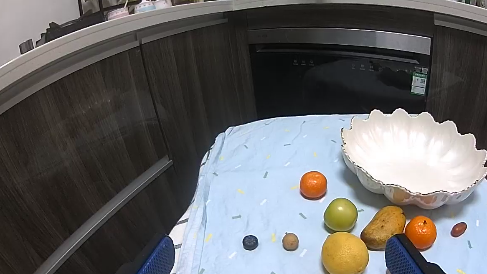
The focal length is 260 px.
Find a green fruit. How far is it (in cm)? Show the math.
Position in the image: (339, 214)
Opposite edges: (323, 215), (358, 215)
Apparent size = 358 - 323 = 35 px
Physical size ≈ 4.9 cm
Depth = focal length × physical size / apparent size = 260 × 4.9 / 35 = 36.4 cm
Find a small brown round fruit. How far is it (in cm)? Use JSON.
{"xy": [290, 240], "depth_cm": 32.9}
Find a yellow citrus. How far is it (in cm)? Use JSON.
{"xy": [344, 255], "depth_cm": 26.7}
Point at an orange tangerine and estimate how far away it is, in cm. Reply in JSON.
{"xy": [420, 232], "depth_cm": 29.6}
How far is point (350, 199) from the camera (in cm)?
40.9
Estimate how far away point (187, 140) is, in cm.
72.6
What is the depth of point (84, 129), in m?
0.421
